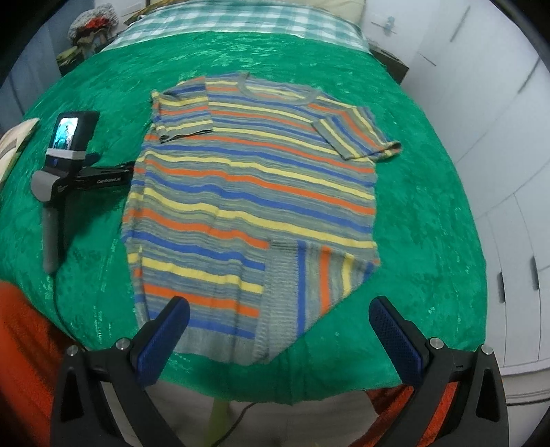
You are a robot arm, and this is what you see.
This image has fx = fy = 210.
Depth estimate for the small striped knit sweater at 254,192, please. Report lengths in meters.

0.253 m

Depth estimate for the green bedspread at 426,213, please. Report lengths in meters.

0.298 m

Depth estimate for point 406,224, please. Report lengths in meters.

0.281 m

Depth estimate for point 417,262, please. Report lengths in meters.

0.257 m

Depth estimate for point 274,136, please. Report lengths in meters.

0.305 m

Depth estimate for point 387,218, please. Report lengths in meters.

0.279 m

